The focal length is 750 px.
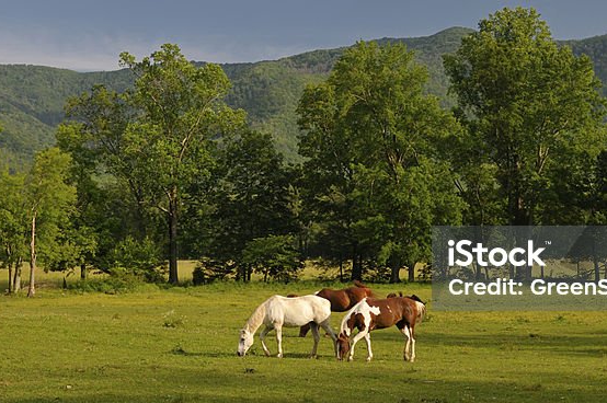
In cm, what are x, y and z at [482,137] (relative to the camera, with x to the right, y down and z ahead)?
(1637, -587, 6824)

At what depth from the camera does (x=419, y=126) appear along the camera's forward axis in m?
67.3

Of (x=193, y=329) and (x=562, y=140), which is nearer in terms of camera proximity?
(x=193, y=329)

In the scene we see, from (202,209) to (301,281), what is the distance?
558 inches

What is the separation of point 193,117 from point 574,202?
3487cm

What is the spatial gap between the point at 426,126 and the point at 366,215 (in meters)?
9.81

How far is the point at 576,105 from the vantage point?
216 feet

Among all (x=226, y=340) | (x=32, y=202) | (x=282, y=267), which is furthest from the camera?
(x=282, y=267)

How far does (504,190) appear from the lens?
68366mm

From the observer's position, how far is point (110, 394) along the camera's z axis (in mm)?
17398

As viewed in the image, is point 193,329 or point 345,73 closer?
point 193,329

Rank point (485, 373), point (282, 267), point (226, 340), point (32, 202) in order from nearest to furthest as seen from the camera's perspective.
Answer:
point (485, 373)
point (226, 340)
point (32, 202)
point (282, 267)

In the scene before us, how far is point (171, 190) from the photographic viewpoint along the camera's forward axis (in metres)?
68.8

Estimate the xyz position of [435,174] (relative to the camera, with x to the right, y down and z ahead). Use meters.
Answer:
(11.52, -2.37, 65.43)

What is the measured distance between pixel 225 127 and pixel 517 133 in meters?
26.8

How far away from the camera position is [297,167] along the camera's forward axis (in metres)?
73.9

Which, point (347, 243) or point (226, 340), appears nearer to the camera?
point (226, 340)

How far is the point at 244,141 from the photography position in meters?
74.4

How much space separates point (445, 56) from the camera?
70035 mm

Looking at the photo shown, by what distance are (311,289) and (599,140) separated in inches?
1170

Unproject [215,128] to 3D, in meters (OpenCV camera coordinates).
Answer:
(-8.28, -6.91, 70.97)

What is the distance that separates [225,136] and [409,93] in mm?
18054

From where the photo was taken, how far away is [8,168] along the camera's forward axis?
62.1 metres
